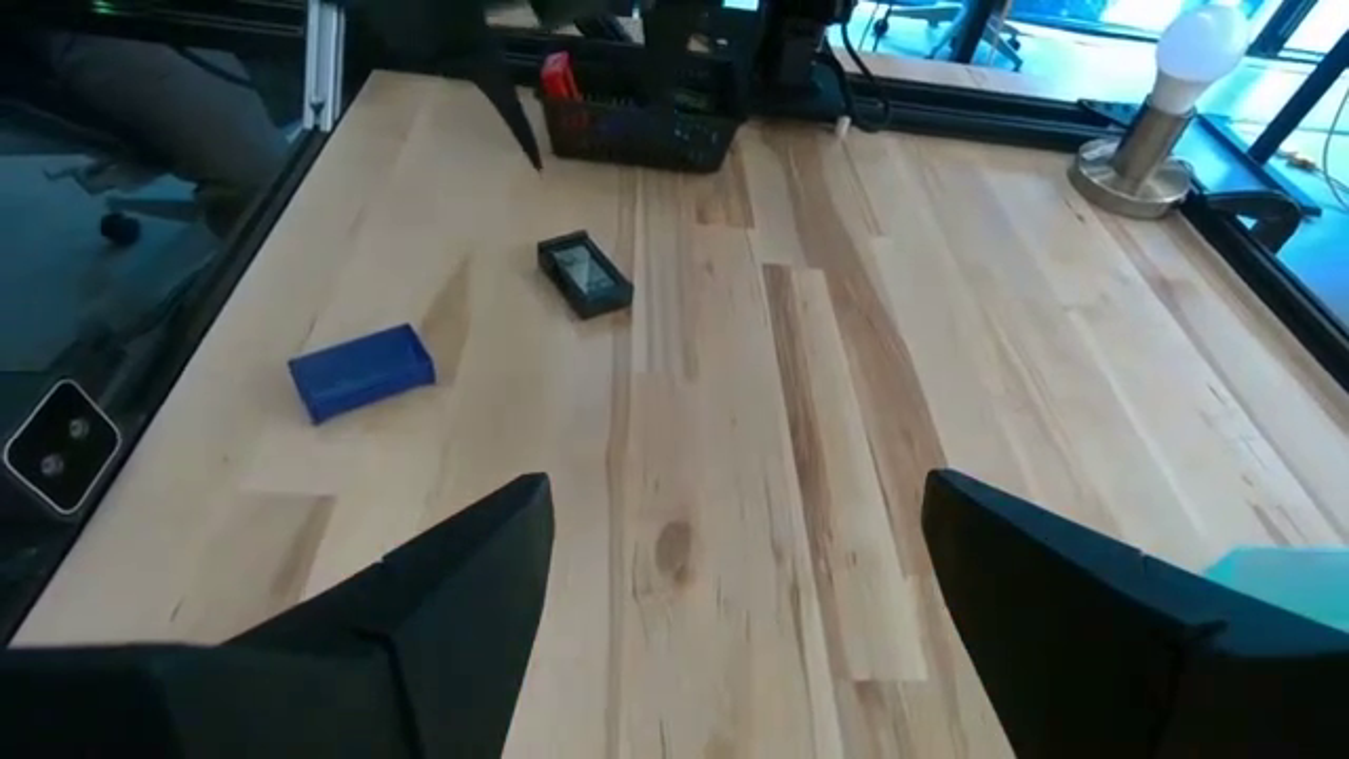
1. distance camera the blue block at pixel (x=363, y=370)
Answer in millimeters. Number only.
341
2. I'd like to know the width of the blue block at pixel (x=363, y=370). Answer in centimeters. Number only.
3.6
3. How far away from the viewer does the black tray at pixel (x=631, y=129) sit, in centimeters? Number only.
50.4
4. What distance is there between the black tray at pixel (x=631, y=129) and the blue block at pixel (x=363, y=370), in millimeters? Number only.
271
